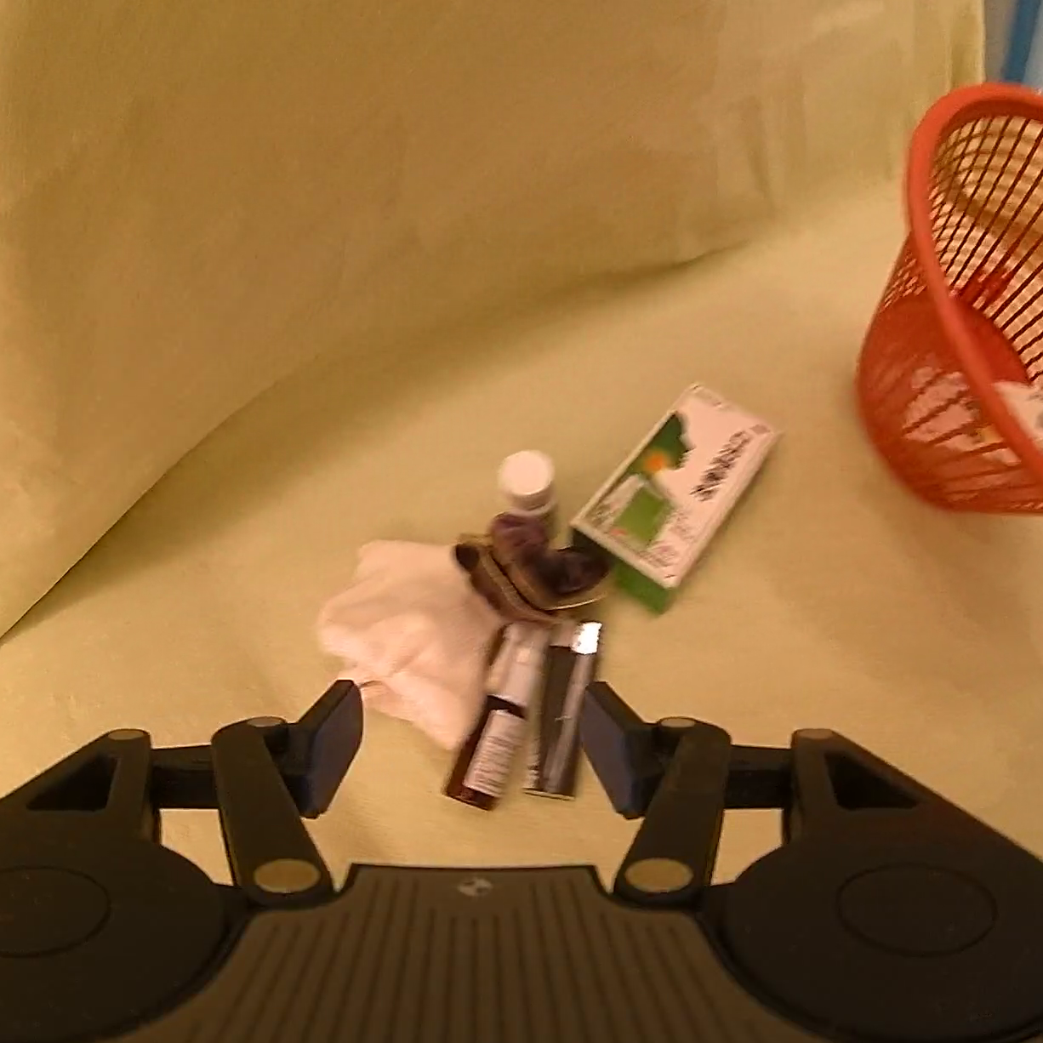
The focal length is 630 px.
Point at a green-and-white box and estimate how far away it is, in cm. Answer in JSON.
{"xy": [658, 512], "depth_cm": 26.6}
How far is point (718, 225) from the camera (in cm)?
38.2
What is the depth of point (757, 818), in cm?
22.2
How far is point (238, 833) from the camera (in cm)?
6.5
